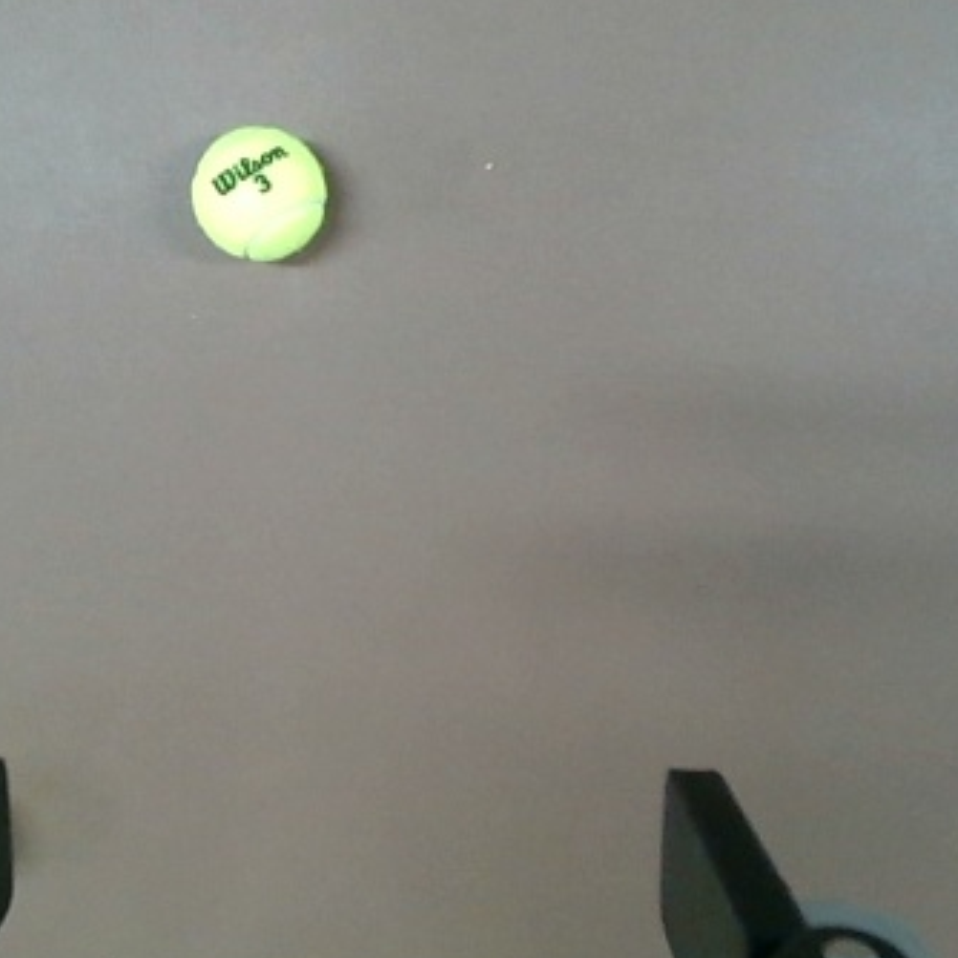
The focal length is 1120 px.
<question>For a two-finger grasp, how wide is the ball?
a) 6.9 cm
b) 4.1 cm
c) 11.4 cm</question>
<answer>a)</answer>
